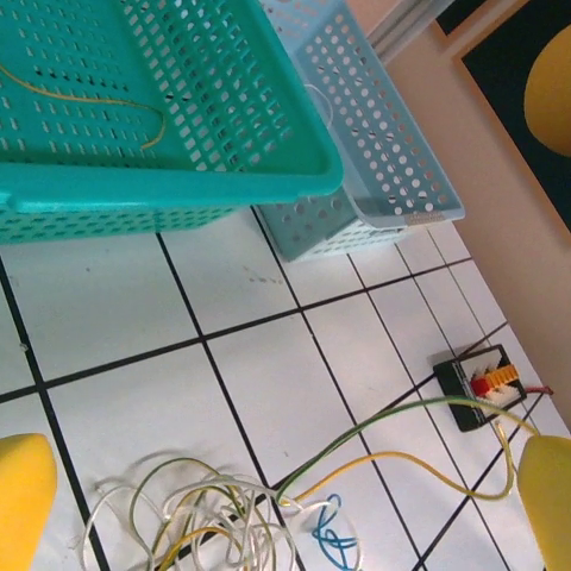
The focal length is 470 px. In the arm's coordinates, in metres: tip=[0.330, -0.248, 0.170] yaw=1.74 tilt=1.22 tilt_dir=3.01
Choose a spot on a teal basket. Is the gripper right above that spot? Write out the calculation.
Teal basket: pixel (155, 54)
Where the gripper would land: (33, 550)
Offset right in the image ≈ -0.025 m, after correcting for the viewing angle (in raw pixels, the point is right of the landing spot)
Offset up in the image ≈ 0.320 m
Image right, in the arm's axes = (cos(yaw), sin(yaw)) = (cos(1.74), sin(1.74)) = (-0.168, 0.986)
Image up, in the arm's axes = (-sin(yaw), cos(yaw)) = (-0.986, -0.168)
Move = offset right * image right + offset up * image up = -0.025 * (-0.168, 0.986) + 0.320 * (-0.986, -0.168) = (-0.311, -0.078) m
New position = tip + move = (0.330, -0.248) + (-0.311, -0.078) = (0.019, -0.326) m
Distance to move = sqrt((-0.311)^2 + (-0.078)^2) = 0.321 m
Lined up (within 0.02 m)? 0.321 >= 0.02, so no
